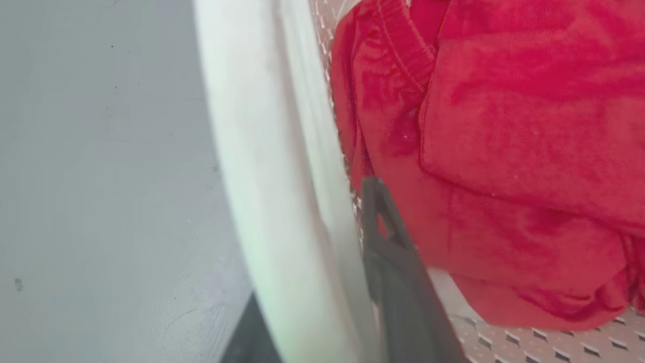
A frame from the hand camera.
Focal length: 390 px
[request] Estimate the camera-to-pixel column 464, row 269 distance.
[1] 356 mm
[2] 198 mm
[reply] 2
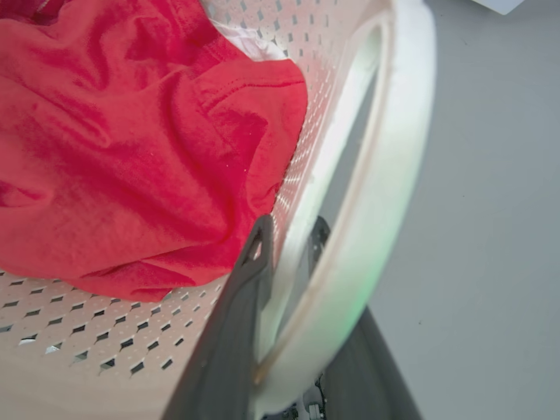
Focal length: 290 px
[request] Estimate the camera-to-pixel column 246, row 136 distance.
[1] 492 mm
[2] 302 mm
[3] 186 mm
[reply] 3
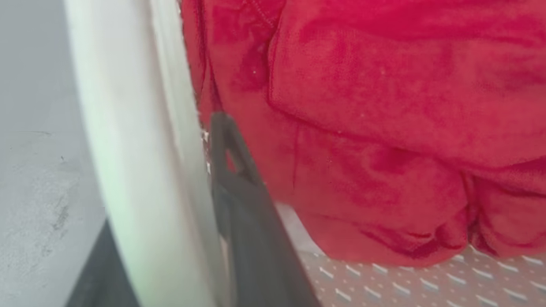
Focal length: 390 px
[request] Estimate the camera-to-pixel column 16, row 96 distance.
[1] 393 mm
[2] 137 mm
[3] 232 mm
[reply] 3
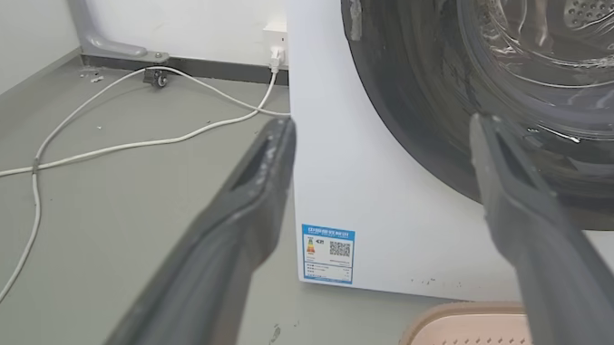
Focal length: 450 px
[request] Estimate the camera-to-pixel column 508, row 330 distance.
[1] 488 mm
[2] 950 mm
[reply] 1
